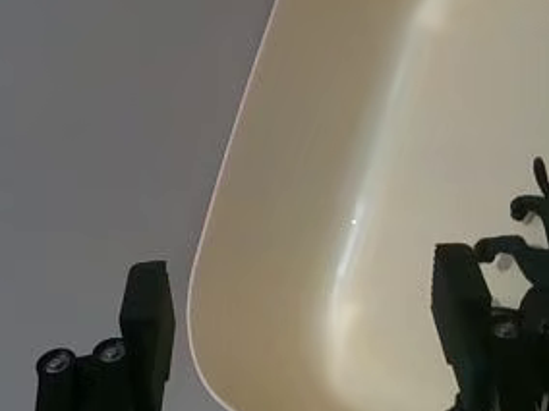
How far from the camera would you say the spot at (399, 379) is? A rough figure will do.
0.31 m
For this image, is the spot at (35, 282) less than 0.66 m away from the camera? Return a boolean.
True
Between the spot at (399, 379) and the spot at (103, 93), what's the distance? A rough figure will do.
0.16 m
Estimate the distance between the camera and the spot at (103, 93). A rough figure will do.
0.29 m
